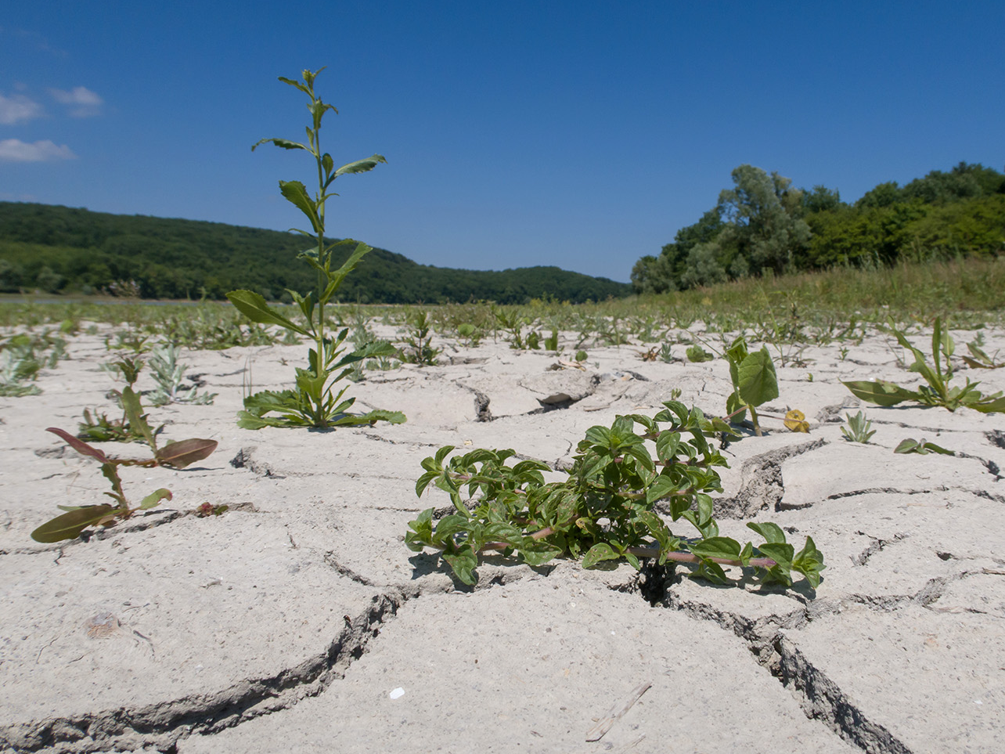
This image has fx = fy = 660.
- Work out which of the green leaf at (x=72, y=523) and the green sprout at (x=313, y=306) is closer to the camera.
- The green leaf is closer to the camera.
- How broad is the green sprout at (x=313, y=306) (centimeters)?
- About 16.9 cm across.
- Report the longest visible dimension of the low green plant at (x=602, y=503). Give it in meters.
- around 0.245 m
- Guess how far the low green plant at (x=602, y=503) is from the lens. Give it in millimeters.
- That's 416 mm.
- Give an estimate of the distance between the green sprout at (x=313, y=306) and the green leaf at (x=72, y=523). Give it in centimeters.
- 29.9 cm
